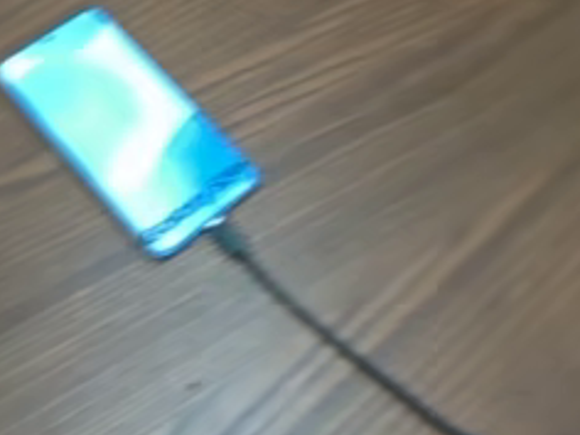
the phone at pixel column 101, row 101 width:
7.5 cm
